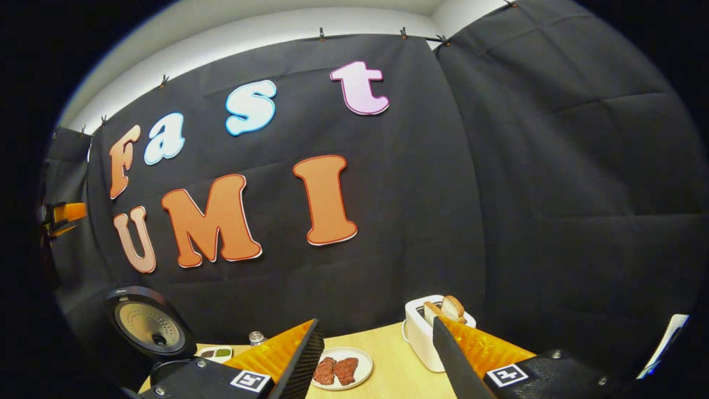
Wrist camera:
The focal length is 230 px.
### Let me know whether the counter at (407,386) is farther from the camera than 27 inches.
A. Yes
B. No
B

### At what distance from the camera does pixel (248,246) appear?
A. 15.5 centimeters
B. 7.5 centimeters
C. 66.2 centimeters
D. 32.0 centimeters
C

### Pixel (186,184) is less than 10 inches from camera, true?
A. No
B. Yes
A

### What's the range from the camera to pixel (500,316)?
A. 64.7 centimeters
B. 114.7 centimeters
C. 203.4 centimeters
A

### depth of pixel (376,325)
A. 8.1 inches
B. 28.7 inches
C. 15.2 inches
B

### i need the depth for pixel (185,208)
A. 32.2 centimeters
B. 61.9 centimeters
B

